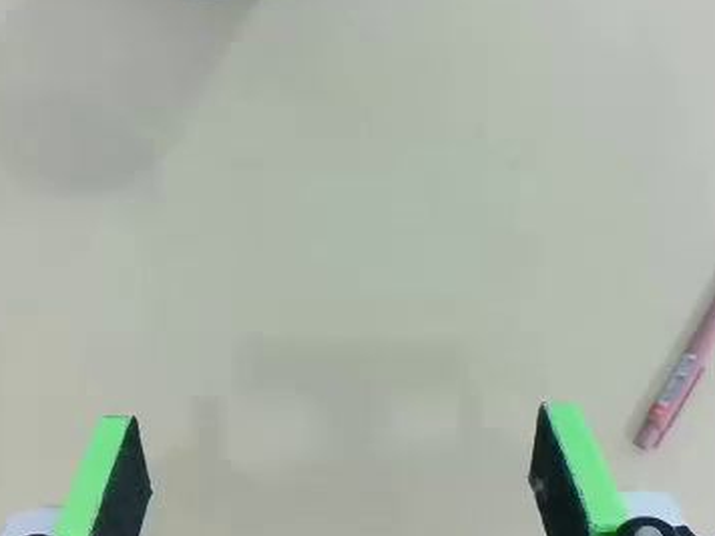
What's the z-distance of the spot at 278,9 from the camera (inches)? 10.7
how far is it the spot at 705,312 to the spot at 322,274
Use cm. 17.1
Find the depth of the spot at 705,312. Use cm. 29.8
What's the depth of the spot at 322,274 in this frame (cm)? 26.7
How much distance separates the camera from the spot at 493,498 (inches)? 10.7
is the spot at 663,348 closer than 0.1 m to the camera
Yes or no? No.
